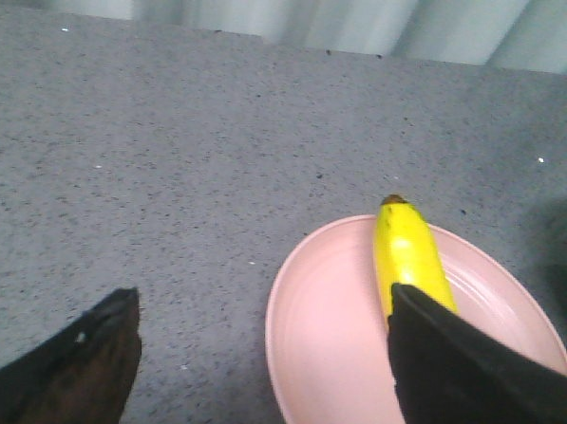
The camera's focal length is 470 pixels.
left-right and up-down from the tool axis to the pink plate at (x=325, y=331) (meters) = 0.041 right, 0.105 down
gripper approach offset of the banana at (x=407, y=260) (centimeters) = 15.4
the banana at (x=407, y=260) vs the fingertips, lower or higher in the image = higher
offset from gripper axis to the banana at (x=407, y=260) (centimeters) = 8.9 right, 5.6 down
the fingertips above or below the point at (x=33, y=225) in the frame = below
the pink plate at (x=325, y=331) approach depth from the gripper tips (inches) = 6.0
